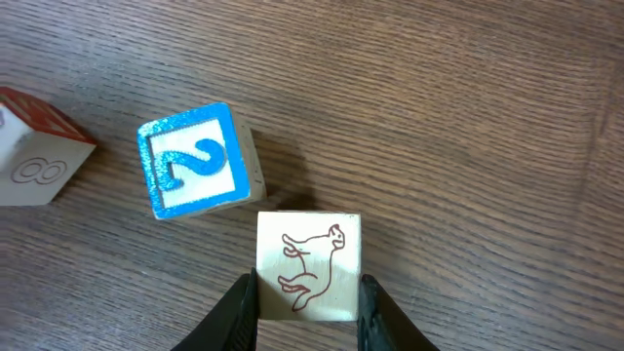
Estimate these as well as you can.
Input: Any idea how far the blue cube at 192,161 is from pixel 165,312? Reply in plain English. It may not be in the frame, in which case answer 'N/A'.
Output: Between the blue cube at 192,161 and pixel 165,312, the distance is 6.5 cm.
Input: Where in the image do you see a pale horse cube, and how far from the camera (in centimetres)? It may not be in the frame, in which case answer 'N/A'.
Output: 308,266, 8.9 cm
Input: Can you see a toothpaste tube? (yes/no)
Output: No.
Input: What is the depth value of pixel 475,276? Reply in plain English.
Output: In camera coordinates, pixel 475,276 has a depth of 11.6 cm.
